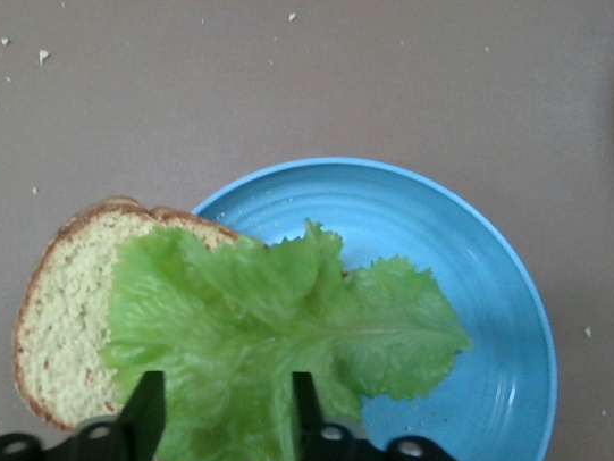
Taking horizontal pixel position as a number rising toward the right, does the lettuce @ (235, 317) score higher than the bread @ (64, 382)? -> yes
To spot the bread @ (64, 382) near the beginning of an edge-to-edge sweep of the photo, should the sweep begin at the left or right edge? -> left
